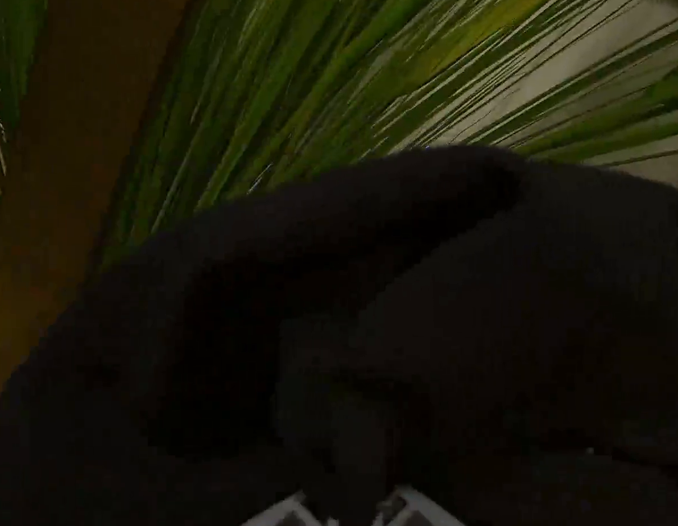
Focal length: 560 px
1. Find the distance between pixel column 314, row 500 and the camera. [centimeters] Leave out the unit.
10.2
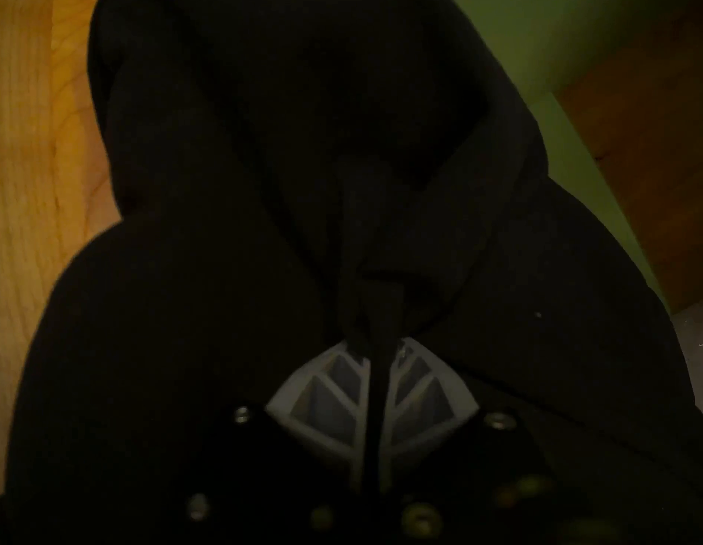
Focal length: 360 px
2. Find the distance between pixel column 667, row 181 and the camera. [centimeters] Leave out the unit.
26.4
